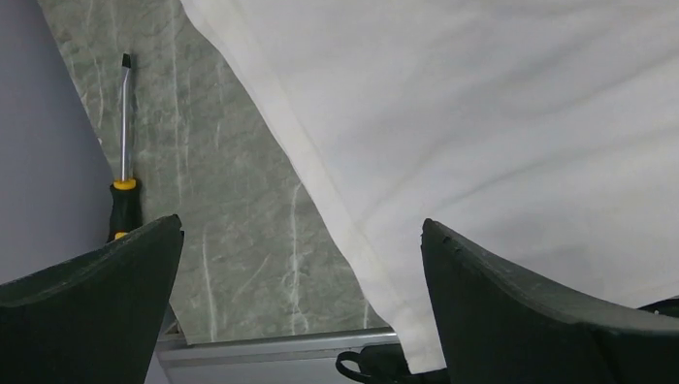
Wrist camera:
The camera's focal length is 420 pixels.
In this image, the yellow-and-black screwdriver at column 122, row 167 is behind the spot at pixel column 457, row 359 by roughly 21.0 cm.
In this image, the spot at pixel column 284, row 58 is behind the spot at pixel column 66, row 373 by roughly 18.6 cm.
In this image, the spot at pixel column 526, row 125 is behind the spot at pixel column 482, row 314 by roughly 14.6 cm.
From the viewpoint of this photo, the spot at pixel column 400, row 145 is 26.8 cm away.
